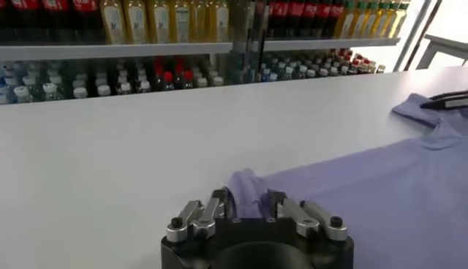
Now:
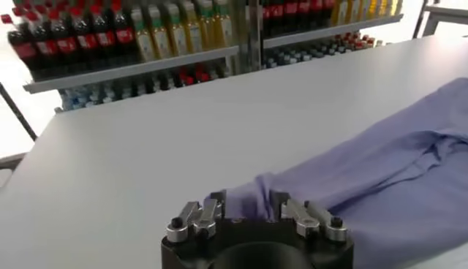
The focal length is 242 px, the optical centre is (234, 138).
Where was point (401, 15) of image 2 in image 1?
[398, 39]
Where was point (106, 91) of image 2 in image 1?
[49, 73]
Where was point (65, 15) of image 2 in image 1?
out of view
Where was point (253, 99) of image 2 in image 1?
[288, 127]
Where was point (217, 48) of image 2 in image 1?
[207, 42]
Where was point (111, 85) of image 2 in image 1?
[58, 67]
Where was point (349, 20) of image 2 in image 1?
[352, 35]
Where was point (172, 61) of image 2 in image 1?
[147, 49]
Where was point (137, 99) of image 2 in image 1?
[95, 102]
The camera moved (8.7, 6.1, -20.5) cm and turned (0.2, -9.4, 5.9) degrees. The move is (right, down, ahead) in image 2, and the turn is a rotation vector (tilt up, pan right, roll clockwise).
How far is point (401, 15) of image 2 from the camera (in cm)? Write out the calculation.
In image 1: (398, 39)
Lens distortion: small
Without the rotation = (398, 39) rotated by (-0.2, 9.4, -5.9) degrees = (450, 6)
Disparity in x = 450 − 401 = 49 px
Pixels from centre = 450 − 234 = 216 px
Depth = (focal length × move right − pixels from centre × move ahead) ÷ disparity = (242 × 8.7 − 216 × (-20.5)) ÷ 49 = (2105.4 − (-4428)) ÷ 49 = 6533.4 ÷ 49 = 133.3 cm
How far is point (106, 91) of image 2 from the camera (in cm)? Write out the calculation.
In image 1: (49, 73)
Lens distortion: small
Without the rotation = (49, 73) rotated by (-0.2, 9.4, -5.9) degrees = (101, 96)
Disparity in x = 101 − 106 = -5 px, too small to triangulate
Depth by eye ≈ 114.2 cm
